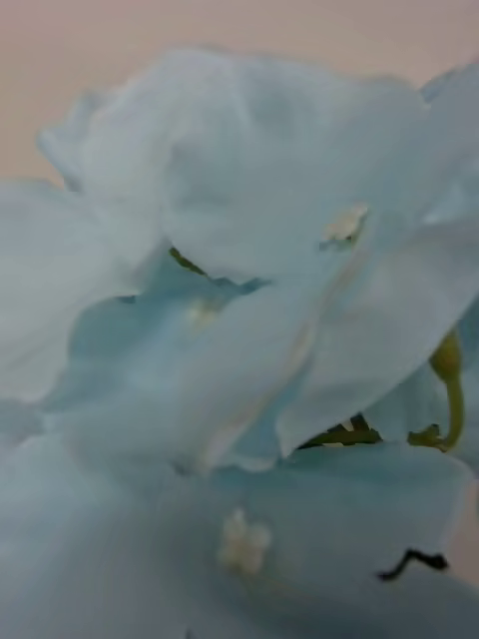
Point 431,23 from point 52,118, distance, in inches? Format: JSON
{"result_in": 5.9}
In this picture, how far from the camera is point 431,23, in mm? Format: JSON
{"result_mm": 155}
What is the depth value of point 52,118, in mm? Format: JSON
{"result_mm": 119}
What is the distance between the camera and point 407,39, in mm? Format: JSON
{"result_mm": 152}
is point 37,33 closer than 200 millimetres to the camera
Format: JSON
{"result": true}
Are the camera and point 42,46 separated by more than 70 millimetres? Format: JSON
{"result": true}
